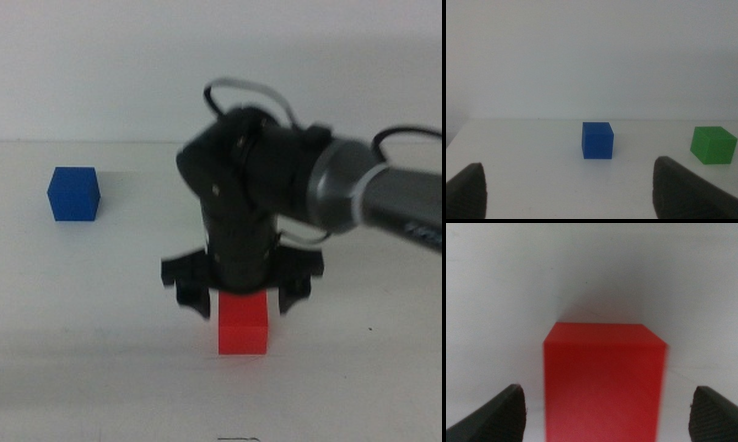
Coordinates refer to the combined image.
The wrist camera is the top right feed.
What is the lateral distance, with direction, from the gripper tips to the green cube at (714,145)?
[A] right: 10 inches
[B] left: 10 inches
A
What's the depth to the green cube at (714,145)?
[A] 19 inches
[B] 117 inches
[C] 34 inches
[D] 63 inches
A
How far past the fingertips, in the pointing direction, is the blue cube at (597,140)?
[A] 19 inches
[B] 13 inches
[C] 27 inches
B
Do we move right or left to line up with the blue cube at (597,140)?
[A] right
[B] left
A
